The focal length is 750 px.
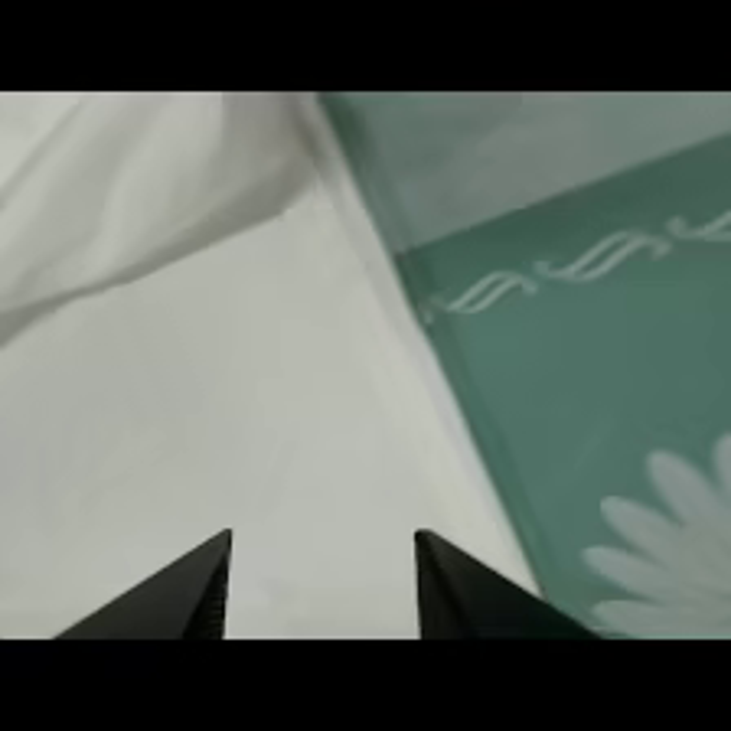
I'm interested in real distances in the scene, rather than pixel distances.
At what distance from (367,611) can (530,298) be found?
6.08 inches

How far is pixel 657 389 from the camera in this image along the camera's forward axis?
19.5 cm

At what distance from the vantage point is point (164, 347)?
30.9cm

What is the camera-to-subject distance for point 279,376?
0.277 metres

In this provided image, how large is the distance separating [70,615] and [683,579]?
370 mm

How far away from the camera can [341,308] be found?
0.807 ft

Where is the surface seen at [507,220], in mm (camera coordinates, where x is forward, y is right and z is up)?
(201, 51, 50)

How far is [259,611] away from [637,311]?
228 mm

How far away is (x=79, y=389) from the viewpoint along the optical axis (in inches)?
14.12

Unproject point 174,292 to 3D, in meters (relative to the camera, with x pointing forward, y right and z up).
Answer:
(0.290, -0.055, 0.045)

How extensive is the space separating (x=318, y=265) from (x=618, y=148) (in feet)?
0.323

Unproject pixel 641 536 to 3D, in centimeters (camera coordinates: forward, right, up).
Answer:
(21.5, 9.3, -3.7)

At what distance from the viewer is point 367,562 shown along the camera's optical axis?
11.49 inches

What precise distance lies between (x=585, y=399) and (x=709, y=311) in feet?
0.132

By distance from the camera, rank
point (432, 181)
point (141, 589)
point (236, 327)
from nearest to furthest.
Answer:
point (141, 589) < point (432, 181) < point (236, 327)

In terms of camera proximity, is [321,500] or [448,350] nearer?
[448,350]

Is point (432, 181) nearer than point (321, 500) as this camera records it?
Yes

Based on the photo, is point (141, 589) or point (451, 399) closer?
point (141, 589)

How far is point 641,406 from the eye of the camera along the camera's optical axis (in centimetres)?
19.9

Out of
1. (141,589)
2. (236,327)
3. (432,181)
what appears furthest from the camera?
(236,327)

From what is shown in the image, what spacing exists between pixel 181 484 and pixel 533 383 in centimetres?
18.4

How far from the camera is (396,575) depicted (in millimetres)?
285

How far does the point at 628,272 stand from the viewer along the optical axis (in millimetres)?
188
